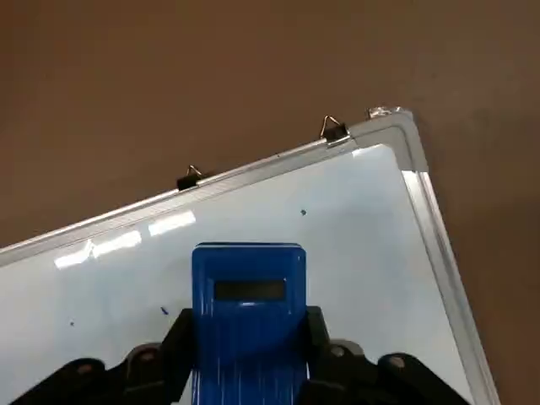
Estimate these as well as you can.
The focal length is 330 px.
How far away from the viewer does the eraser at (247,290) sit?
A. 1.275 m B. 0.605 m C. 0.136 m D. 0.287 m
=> C
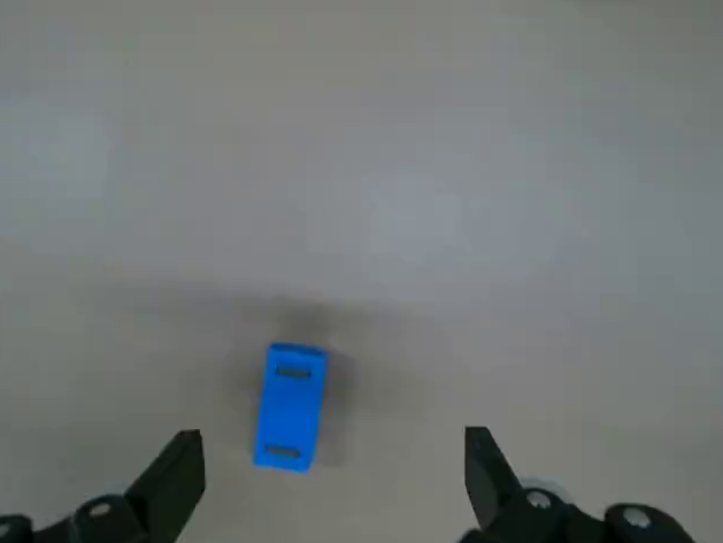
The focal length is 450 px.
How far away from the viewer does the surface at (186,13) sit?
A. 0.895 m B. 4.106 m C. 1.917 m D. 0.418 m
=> D
